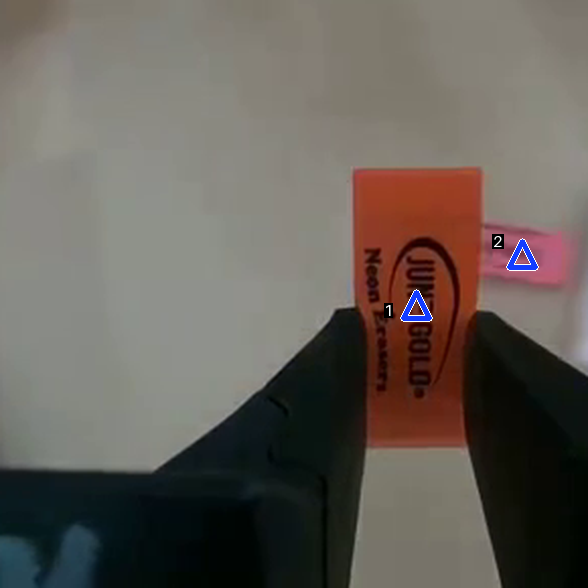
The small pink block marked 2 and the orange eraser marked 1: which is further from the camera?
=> the small pink block
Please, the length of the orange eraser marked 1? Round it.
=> 2 inches
